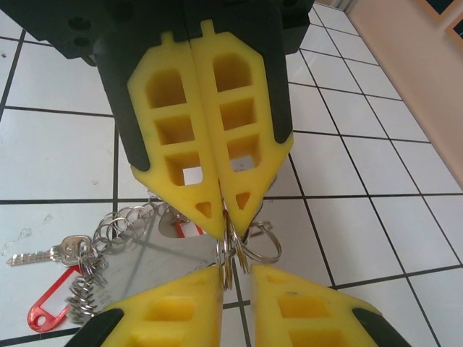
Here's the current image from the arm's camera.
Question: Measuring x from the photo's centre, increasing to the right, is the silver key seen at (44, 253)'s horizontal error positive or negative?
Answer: negative

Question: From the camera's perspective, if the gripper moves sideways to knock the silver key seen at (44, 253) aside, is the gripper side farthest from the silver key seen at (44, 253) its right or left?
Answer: right

